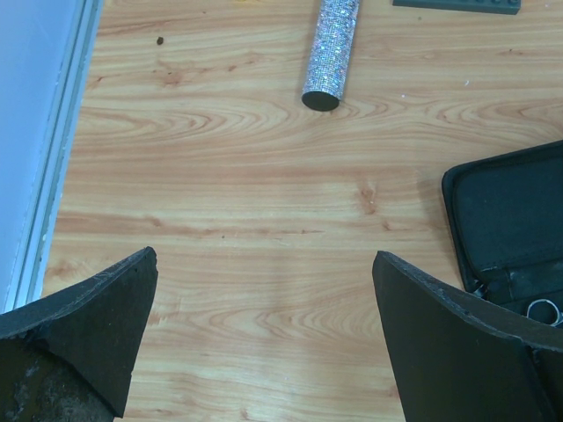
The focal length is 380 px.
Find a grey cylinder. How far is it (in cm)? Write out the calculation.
Position in the image: (327, 65)
Endpoints: (311, 50), (349, 57)
Apparent size = √((349 - 311)² + (57 - 50)²) = 39 px
True size ≈ 3.8 cm
Distance from the camera = focal length · true size / apparent size = 380 · 3.8 / 39 = 37.0 cm
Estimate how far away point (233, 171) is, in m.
0.39
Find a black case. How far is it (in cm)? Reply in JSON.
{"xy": [539, 201], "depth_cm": 31.3}
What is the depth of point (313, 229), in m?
0.36
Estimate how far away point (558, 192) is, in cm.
31.2
